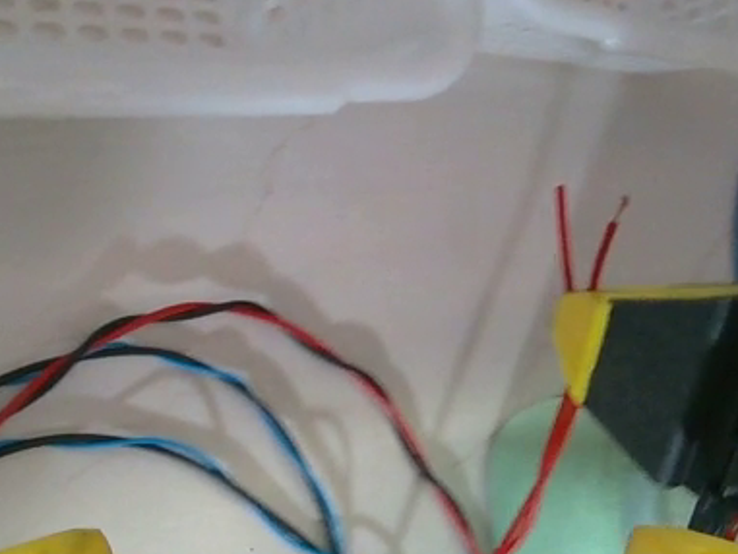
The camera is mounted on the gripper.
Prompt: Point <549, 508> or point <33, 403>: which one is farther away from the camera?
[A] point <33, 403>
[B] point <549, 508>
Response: [B] point <549, 508>

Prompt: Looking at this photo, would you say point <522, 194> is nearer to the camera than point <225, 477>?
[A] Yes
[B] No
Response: [B] No

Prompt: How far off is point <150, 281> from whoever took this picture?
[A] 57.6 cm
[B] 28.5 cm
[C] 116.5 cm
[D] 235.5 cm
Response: [B] 28.5 cm

